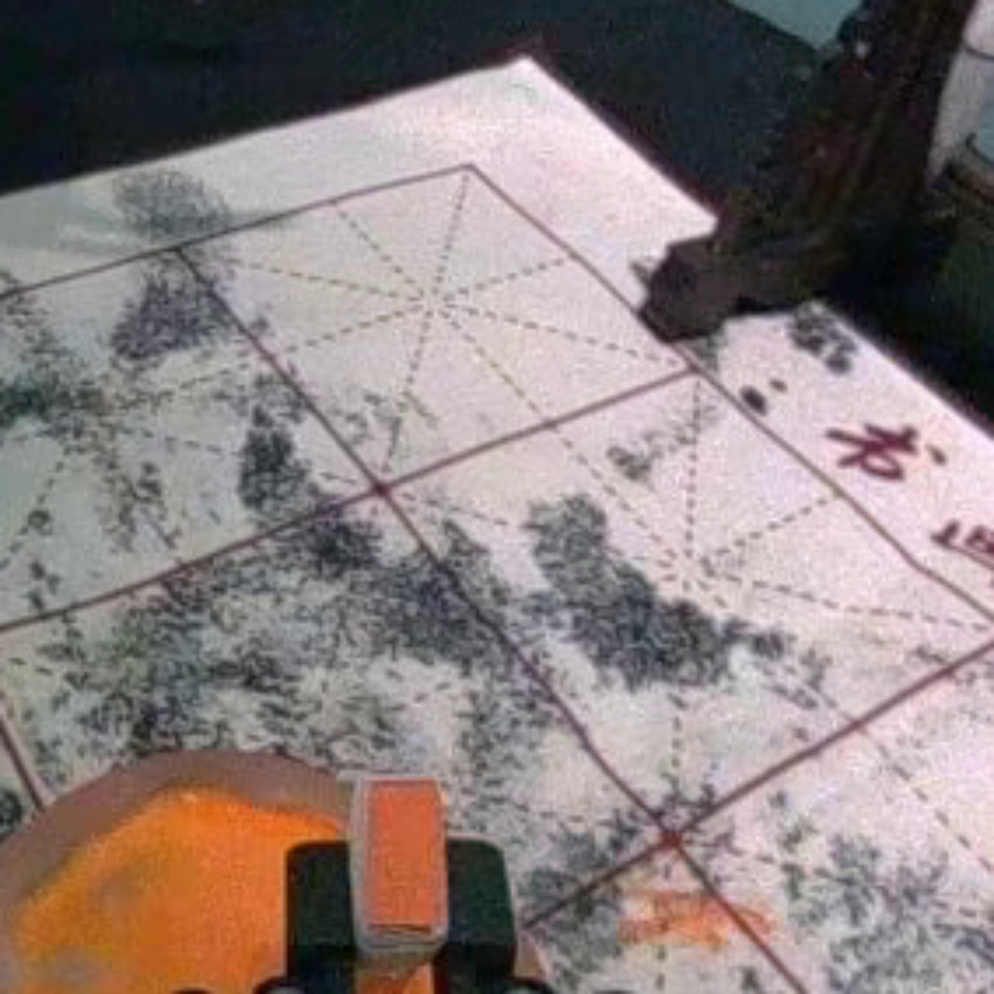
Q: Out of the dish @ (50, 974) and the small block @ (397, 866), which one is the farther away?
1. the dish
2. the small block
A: 1
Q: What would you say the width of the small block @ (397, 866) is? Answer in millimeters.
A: 10 millimeters.
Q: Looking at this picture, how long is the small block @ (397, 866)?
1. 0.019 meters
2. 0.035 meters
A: 1
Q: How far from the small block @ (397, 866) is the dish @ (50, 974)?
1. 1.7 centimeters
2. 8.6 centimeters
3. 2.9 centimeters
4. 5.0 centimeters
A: 2
